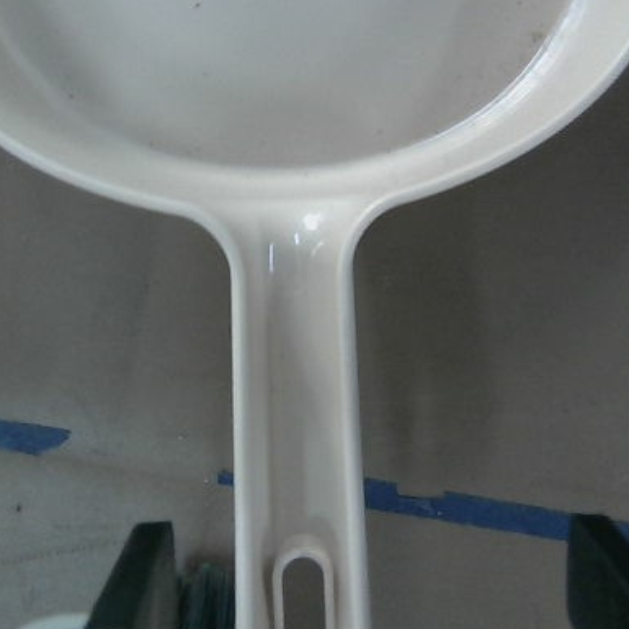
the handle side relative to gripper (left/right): left
